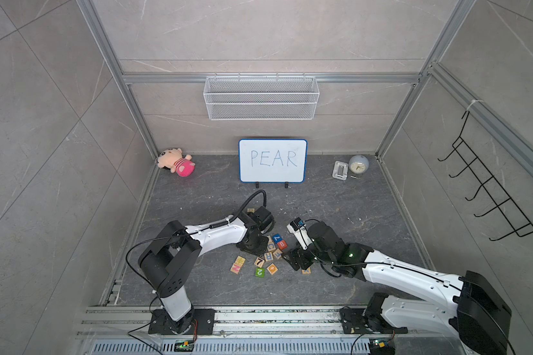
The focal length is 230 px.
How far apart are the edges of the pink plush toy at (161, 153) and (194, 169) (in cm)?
17.3
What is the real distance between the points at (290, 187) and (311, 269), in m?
0.375
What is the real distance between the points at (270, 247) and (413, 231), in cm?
63.7
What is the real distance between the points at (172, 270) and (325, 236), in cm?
37.4
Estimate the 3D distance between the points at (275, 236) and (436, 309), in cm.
52.9
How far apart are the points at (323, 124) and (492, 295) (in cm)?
83.7
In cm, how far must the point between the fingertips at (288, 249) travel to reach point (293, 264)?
9.5
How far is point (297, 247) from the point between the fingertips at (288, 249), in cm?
9.8
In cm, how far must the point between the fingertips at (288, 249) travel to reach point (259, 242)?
10.9
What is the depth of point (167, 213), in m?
1.013
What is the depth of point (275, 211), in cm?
101.7
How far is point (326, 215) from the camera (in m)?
1.009
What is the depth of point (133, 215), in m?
1.066
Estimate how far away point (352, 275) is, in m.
0.577
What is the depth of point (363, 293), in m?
0.814
